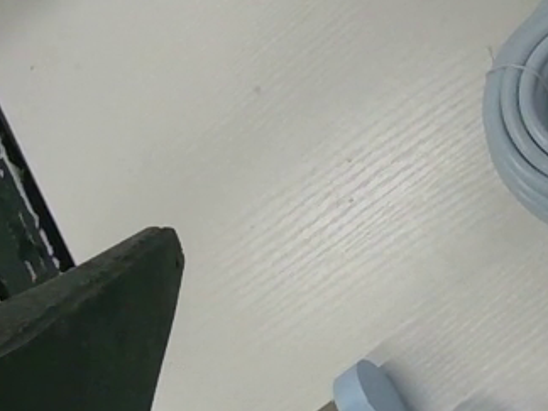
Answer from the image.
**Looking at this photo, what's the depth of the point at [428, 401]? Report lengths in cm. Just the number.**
34.4

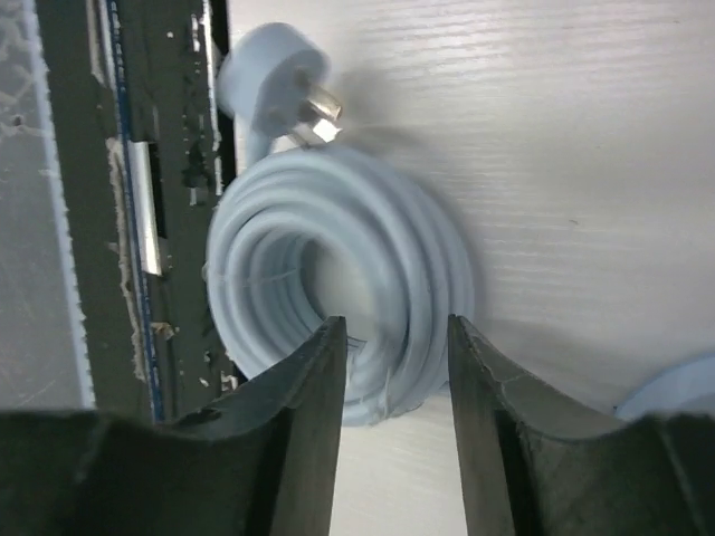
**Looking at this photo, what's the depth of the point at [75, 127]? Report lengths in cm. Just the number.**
27.2

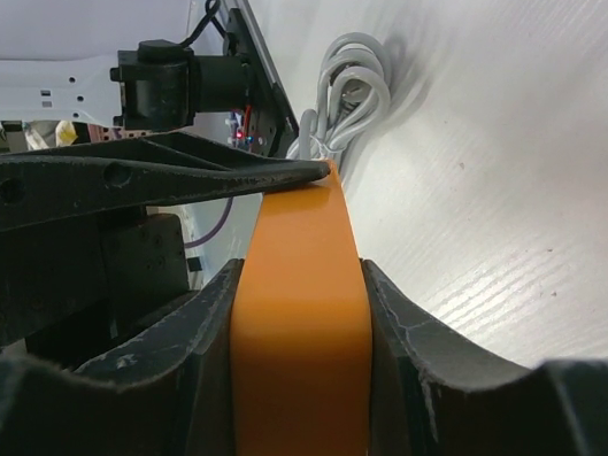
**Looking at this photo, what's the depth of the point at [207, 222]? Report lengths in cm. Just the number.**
85.3

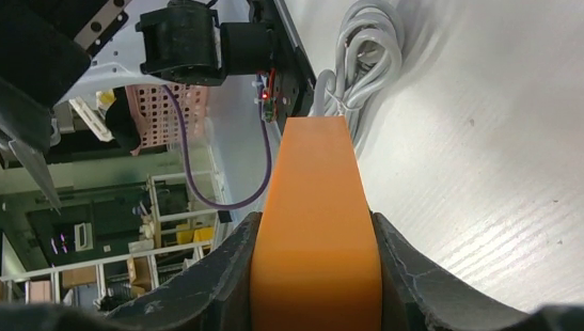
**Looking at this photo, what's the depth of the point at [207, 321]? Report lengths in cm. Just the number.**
7.1

